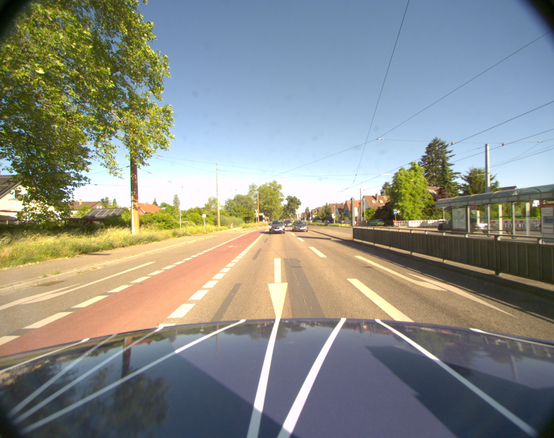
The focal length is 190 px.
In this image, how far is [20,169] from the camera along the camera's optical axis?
1167 cm

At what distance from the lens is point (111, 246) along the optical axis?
1015cm

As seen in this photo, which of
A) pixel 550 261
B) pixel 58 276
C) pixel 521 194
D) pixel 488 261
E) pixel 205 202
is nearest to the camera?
pixel 550 261

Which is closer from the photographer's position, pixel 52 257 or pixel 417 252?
pixel 417 252

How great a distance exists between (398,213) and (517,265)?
39.2 m

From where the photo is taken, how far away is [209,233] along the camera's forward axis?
25.0m

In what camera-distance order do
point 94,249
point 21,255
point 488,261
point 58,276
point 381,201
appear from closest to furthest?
point 488,261 → point 58,276 → point 21,255 → point 94,249 → point 381,201

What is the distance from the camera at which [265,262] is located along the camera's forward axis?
782 cm

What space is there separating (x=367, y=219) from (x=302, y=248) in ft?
177

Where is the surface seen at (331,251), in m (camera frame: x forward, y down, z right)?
(9.85, 1.54, 2.69)

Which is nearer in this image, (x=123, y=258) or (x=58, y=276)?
(x=58, y=276)

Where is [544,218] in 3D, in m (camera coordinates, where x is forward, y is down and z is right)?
(10.14, -0.16, 13.89)

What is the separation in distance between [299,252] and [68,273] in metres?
8.71

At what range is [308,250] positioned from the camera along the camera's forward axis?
10421mm

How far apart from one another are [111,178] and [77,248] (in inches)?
185

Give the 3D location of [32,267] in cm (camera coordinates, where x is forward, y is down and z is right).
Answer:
(709, 167, -896)

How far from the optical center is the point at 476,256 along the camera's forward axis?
4.91 m

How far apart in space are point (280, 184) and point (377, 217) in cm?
4245

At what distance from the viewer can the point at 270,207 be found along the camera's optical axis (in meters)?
75.2

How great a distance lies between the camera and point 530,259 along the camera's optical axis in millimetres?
3873

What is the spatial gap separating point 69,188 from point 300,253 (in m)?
12.6

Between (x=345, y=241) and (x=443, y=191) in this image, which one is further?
(x=443, y=191)

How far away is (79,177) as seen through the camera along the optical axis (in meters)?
10.7
